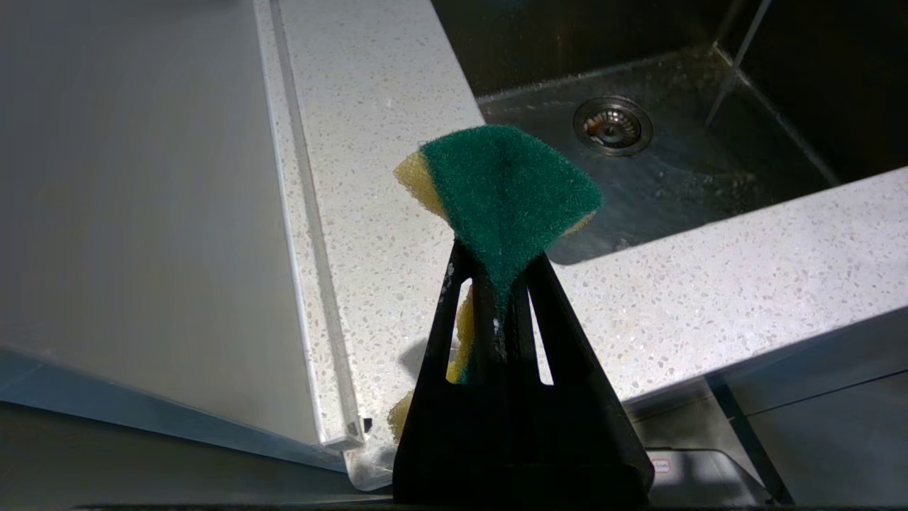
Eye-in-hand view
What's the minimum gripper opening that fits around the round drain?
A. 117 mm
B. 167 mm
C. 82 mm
A. 117 mm
